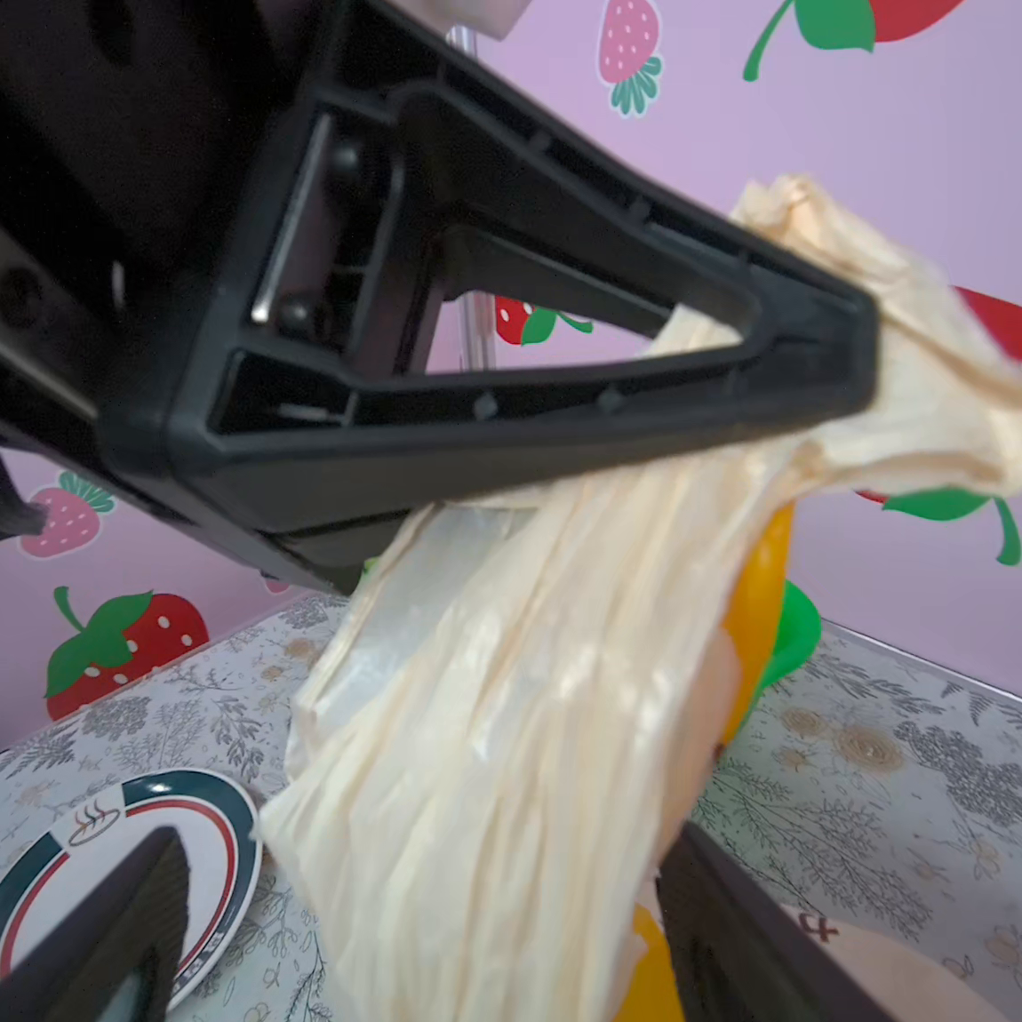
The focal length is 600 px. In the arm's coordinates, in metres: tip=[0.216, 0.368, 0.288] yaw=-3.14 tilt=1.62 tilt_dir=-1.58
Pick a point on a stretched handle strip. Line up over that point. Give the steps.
Stretched handle strip: at (505, 691)
Where the gripper would land: (419, 859)
Error right in the picture: about 0.015 m
Error up in the picture: about -0.008 m (measured parallel to the ground, though from here the point appears above the landing spot)
Picture right, in the arm's axes = (cos(yaw), sin(yaw)) = (cos(-3.14), sin(-3.14)) = (-1.000, -0.002)
Picture up, in the arm's axes = (-sin(yaw), cos(yaw)) = (0.002, -1.000)
Move = error right * picture right + error up * picture up = 0.015 * (-1.000, -0.002) + (-0.008) * (0.002, -1.000) = (-0.015, 0.008) m
Goal = tip + move = (0.216, 0.368) + (-0.015, 0.008) = (0.201, 0.376) m
Distance to move = sqrt((-0.015)^2 + 0.008^2) = 0.017 m
Already lined up (within 0.02 m)? 0.017 < 0.02, so yes
